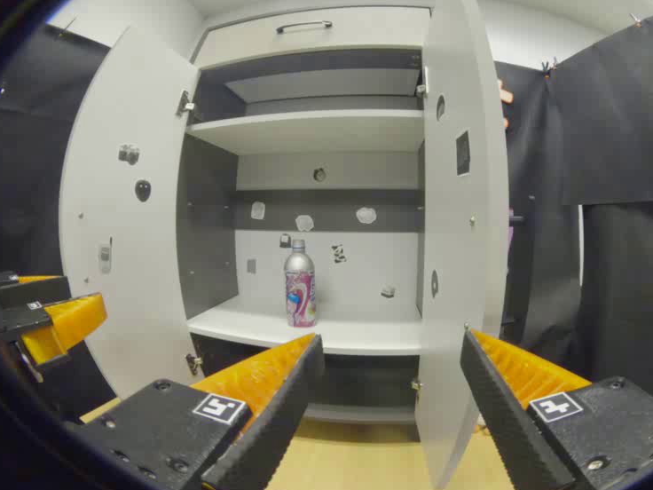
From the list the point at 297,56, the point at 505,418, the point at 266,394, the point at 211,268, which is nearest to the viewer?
the point at 505,418

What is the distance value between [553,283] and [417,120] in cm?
91.1

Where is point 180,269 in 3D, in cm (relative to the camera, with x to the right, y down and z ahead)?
(-30.9, 6.1, 53.9)

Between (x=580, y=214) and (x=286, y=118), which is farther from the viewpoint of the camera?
(x=580, y=214)

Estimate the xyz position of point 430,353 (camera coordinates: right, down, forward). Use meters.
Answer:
(0.143, 0.183, 0.367)

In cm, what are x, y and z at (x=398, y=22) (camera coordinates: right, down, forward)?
(11.2, -50.2, 38.8)

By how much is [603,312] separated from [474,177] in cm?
91.4

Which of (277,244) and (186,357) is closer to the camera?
(186,357)

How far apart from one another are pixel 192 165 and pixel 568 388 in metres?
0.665

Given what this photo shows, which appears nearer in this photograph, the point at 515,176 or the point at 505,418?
the point at 505,418

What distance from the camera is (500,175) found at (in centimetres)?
16.4

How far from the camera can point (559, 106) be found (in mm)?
738

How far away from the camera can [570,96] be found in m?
0.660

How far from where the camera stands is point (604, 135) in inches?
20.65

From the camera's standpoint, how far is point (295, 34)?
0.425 meters

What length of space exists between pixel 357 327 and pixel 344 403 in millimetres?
269

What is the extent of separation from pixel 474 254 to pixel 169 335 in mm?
560

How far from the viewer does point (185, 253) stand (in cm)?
55.7

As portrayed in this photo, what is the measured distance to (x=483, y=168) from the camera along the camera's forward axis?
0.575 ft

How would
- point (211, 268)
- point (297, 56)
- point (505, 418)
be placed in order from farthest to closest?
point (211, 268) → point (297, 56) → point (505, 418)

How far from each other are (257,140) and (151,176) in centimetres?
27.6

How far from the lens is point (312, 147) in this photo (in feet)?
2.192

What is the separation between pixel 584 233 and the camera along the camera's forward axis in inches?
28.31
